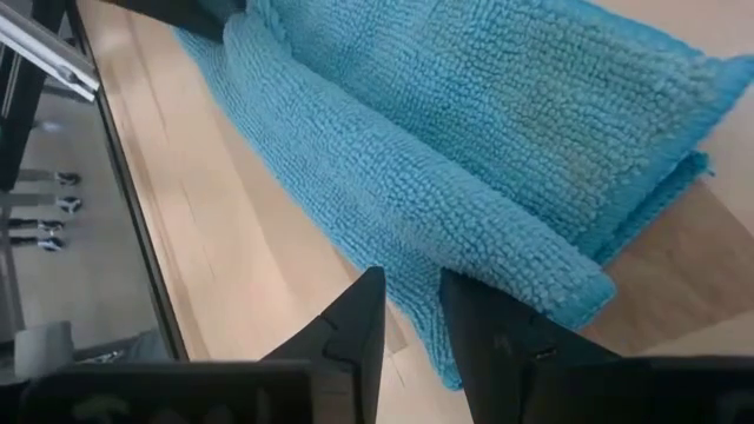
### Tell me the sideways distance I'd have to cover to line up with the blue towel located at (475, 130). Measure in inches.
right: 0.7

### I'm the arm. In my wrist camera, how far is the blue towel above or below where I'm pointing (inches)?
up: 1.5

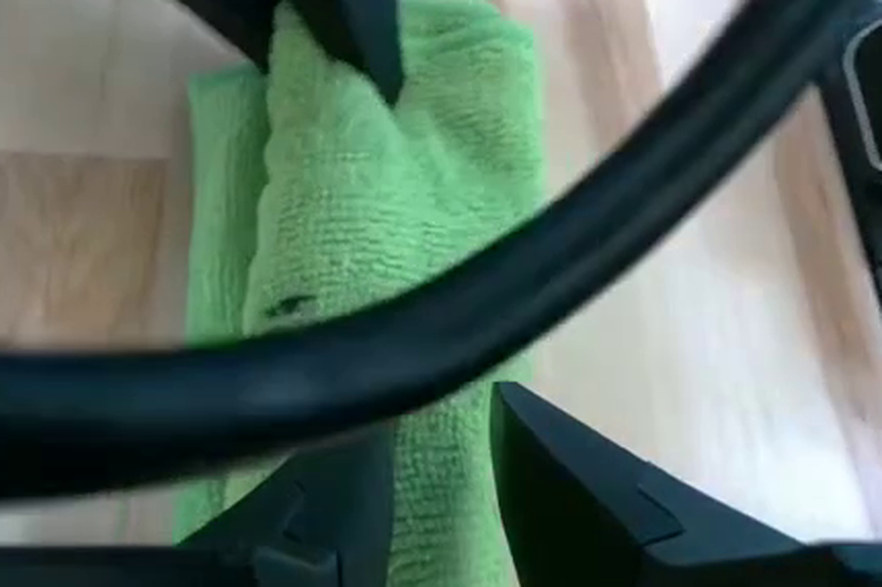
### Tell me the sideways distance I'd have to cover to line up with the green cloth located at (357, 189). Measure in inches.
left: 0.5

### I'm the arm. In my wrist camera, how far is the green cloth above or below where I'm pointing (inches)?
up: 1.3

